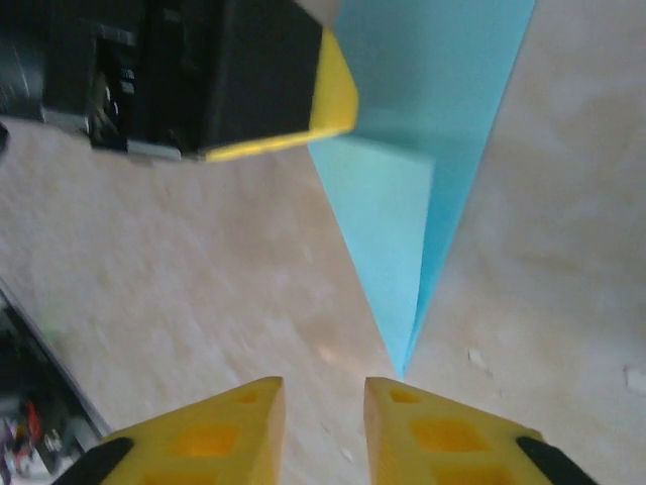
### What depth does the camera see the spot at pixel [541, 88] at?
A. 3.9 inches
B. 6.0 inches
B.

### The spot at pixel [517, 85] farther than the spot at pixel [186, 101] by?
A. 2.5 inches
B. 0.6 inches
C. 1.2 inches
C.

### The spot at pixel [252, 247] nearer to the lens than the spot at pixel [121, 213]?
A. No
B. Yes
B.

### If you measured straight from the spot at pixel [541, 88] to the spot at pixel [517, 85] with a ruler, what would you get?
0.4 inches.

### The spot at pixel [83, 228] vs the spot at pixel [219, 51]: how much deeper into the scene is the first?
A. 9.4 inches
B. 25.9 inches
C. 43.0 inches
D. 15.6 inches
A.

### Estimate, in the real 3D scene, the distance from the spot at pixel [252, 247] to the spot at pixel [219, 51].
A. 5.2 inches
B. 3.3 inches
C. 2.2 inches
A.

